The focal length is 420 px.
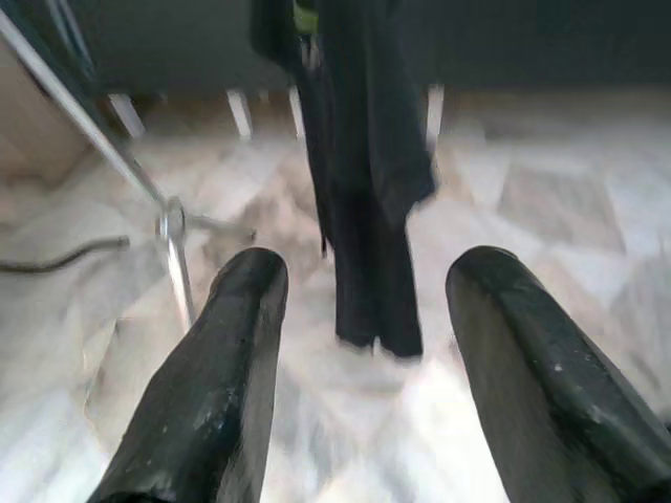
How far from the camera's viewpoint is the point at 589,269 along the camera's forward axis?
2.928 ft

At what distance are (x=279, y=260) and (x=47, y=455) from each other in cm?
92.3

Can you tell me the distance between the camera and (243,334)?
2.61 inches

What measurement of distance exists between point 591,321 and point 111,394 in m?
0.957

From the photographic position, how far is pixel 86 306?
971mm

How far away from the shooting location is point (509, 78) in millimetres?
953

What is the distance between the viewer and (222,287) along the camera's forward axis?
79 millimetres

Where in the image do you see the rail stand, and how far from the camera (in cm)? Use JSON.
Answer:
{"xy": [173, 246], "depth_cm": 72.4}

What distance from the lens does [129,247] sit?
1081 mm

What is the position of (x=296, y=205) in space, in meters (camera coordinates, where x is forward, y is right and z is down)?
(1.117, -0.102, -0.122)

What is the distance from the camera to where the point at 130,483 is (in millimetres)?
51

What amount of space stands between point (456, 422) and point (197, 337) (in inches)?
29.22

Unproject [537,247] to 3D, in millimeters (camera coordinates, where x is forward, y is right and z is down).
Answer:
(940, 453, -10)

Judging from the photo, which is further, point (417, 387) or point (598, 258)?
point (598, 258)

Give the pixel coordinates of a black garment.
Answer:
[362,178]

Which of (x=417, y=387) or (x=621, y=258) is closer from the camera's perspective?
(x=417, y=387)

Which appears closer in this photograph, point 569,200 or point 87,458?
point 87,458

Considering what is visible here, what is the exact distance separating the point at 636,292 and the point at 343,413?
642 millimetres

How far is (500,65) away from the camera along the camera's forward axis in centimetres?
93.5
